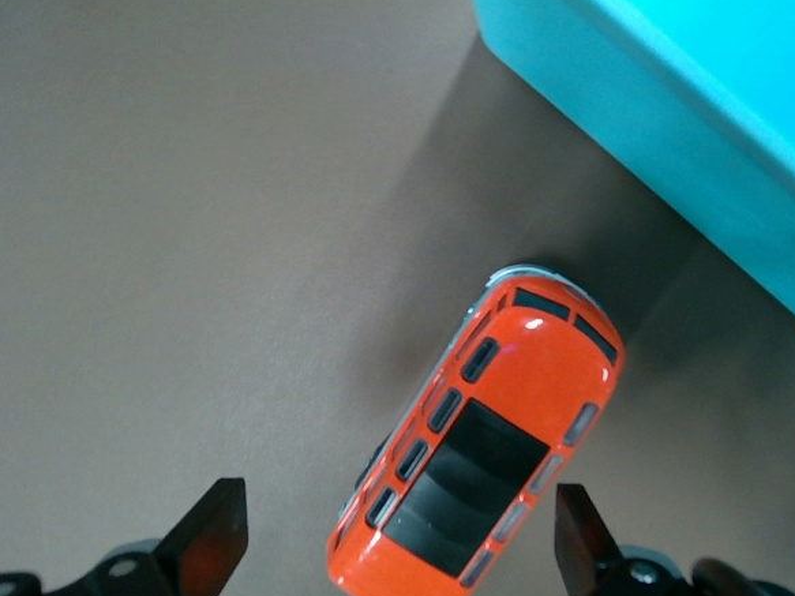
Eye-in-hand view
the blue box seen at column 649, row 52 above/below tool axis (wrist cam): 111 millimeters up.
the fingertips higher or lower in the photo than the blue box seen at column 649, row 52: Lower.
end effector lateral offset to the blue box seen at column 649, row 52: 47 millimeters to the right.
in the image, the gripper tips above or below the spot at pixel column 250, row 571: Above.
